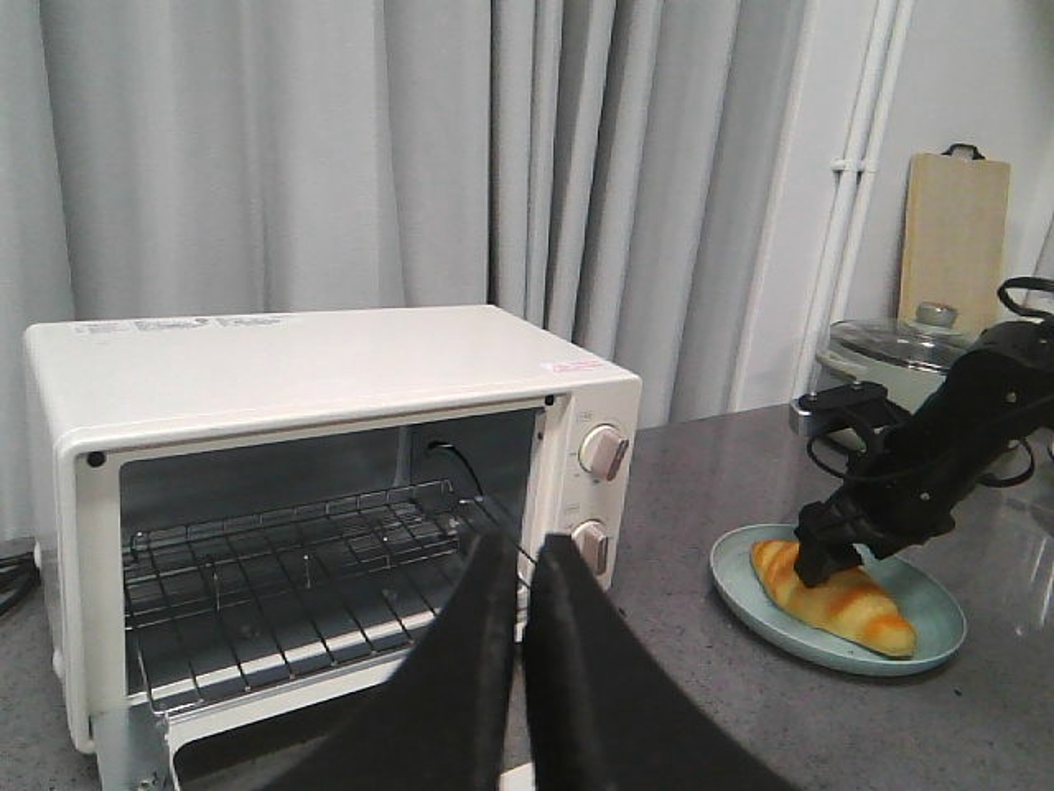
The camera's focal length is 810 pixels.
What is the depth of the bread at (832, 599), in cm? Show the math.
Actual span ≈ 5.0 cm
Opposite edges: (820, 629), (845, 570)
Span in the image = √((845 - 820)² + (629 - 570)²) = 64 px
Distance from the camera = focal length × actual span / span in the image = 810 × 5.0 / 64 = 63.3 cm
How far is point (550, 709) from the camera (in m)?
0.081
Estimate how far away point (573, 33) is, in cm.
83.9
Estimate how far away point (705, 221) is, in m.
1.031
